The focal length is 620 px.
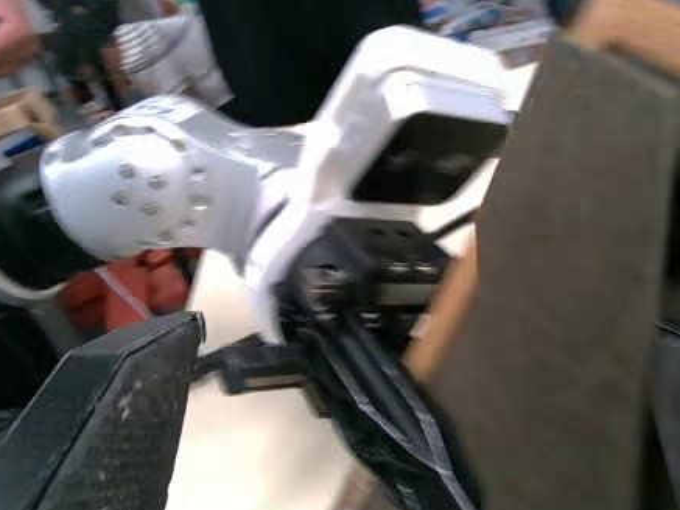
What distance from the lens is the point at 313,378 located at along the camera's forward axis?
6.97 inches

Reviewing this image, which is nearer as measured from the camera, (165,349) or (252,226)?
(165,349)

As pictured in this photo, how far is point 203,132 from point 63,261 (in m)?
0.085

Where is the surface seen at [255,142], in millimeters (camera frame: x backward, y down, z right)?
(-253, -46, -34)

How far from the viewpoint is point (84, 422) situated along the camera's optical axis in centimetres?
6.5

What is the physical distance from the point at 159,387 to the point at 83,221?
0.192 m

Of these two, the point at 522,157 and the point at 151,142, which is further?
the point at 151,142

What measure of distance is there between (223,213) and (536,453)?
17.2 cm

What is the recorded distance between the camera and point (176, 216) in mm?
252

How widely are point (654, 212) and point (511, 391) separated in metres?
0.045

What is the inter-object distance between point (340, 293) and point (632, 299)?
0.305 ft

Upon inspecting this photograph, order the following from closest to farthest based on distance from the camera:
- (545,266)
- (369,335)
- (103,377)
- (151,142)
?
(103,377) → (545,266) → (369,335) → (151,142)

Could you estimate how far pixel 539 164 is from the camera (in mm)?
112

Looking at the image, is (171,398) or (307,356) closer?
(171,398)

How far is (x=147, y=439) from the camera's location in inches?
3.07

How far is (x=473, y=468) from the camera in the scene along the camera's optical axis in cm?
12.5

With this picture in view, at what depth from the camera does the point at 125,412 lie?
0.238 ft

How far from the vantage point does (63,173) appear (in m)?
0.248

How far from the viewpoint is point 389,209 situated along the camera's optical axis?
0.196m

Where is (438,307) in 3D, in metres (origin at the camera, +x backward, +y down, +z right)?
(-0.150, 0.013, 0.024)

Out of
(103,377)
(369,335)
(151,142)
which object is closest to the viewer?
(103,377)

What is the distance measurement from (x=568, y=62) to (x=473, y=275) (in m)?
0.049

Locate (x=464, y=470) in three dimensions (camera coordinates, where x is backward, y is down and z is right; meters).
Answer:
(-0.125, 0.045, 0.026)
